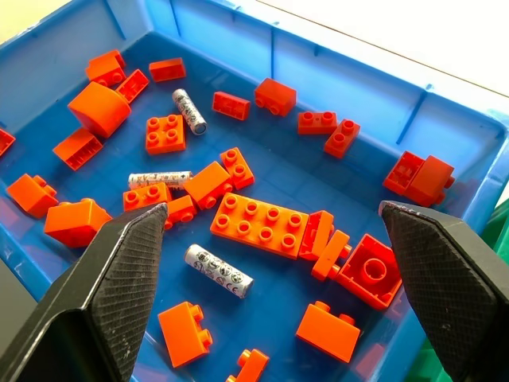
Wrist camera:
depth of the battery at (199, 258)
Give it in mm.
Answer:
Around 191 millimeters.
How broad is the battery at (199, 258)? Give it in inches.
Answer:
Around 0.5 inches.
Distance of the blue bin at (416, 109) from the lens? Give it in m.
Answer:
Around 0.193 meters.
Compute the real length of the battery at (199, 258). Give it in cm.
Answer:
Around 4.5 centimeters.
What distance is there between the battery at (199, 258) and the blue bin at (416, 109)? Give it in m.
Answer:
Around 0.162 meters.
